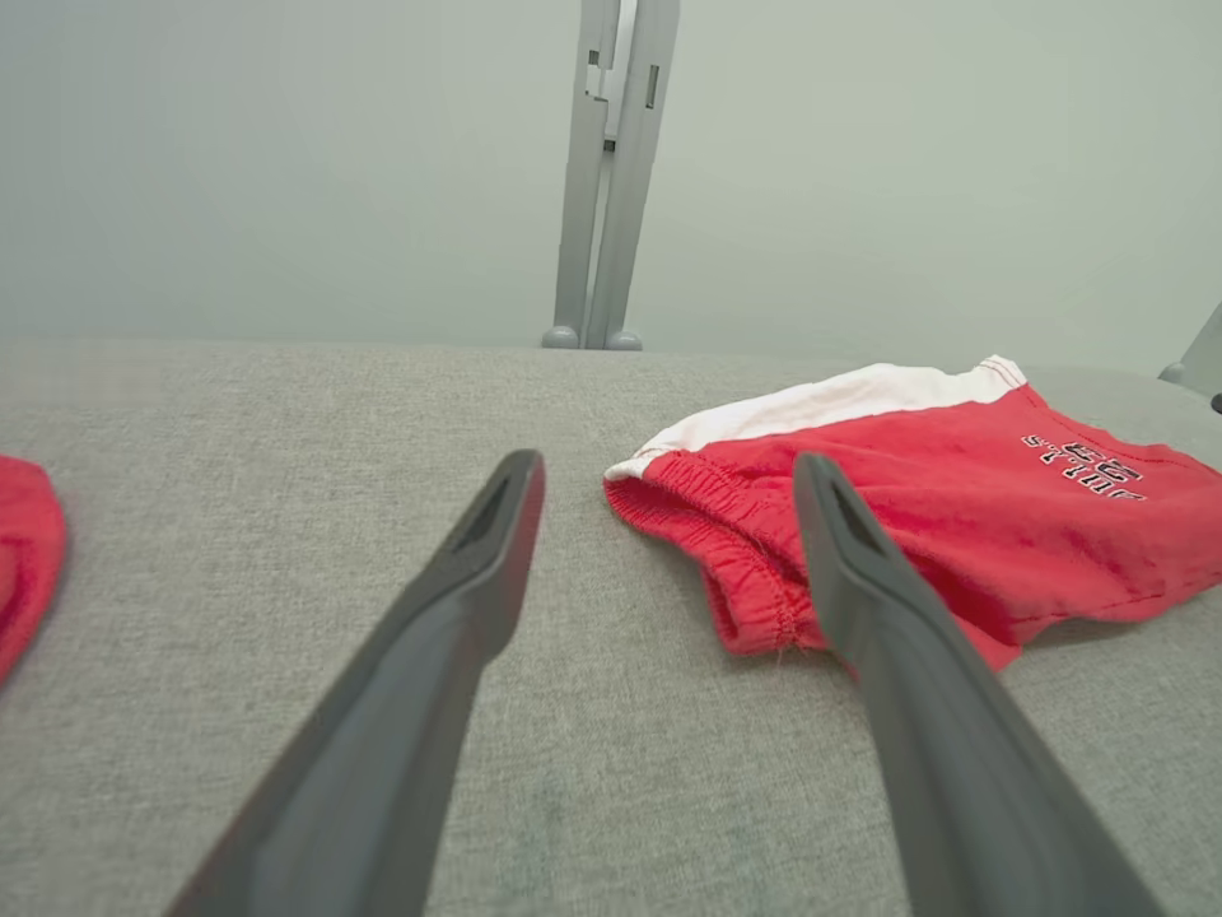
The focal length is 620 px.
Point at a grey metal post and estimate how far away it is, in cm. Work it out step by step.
Position in the image: (624, 180)
Opposite edges: (567, 169), (649, 178)
Apparent size = sqrt((649 - 567)**2 + (178 - 169)**2) = 82 px
Physical size ~ 7.9 cm
Depth = focal length * physical size / apparent size = 620 * 7.9 / 82 = 59.7 cm
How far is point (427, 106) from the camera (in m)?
0.528
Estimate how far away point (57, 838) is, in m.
0.129
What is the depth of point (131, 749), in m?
0.146
